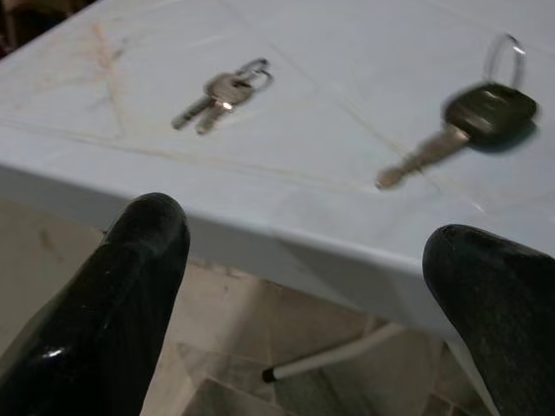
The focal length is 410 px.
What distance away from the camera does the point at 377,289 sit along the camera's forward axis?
15.3cm

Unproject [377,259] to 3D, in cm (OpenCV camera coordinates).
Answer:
(3.6, 1.9, 14.4)

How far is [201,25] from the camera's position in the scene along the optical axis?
319 mm

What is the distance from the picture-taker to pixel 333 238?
15.2 cm

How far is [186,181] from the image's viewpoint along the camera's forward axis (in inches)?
7.47

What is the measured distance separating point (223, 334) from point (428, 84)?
835 millimetres

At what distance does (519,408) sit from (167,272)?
0.235ft

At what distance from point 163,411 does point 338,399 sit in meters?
0.37

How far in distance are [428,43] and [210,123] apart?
14.1cm

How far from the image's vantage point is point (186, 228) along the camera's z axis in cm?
10.4

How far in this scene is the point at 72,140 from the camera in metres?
0.23

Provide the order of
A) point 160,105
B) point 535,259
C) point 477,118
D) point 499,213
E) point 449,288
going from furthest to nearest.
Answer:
point 160,105 > point 477,118 > point 499,213 > point 449,288 > point 535,259

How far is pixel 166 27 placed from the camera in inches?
13.00

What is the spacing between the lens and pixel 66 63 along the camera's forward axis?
31.2 centimetres

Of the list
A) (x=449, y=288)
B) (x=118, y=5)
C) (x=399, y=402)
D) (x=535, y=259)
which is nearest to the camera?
(x=535, y=259)

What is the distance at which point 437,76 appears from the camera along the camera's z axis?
8.43 inches

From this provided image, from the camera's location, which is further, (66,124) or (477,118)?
(66,124)

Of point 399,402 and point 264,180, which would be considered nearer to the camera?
point 264,180

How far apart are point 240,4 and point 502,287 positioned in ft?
1.09

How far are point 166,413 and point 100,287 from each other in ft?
3.01

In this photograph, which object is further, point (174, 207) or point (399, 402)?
point (399, 402)

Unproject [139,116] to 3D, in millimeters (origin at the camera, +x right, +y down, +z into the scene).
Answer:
(-81, -54, 237)

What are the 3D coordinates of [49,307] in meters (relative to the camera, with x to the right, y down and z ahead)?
(-0.035, 0.015, 0.061)
